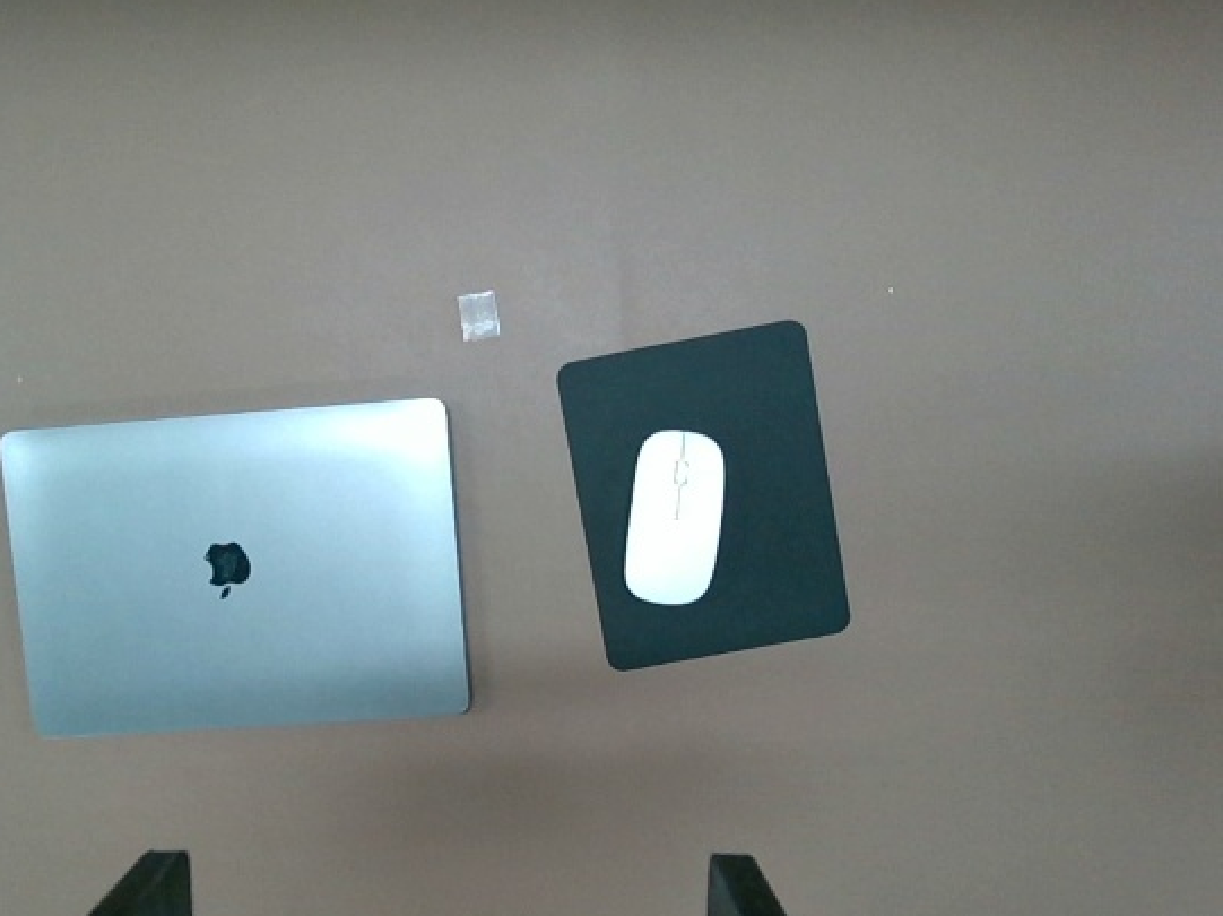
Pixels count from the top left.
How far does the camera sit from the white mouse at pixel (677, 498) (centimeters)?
57.6 cm.
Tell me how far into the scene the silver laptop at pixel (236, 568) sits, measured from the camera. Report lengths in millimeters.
583 mm.
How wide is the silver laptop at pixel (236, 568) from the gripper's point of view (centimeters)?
21.0 cm.
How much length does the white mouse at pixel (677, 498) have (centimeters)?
11.5 cm.
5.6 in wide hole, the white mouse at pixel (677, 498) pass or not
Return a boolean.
True
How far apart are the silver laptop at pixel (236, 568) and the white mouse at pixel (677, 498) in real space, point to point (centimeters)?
29.6 cm.
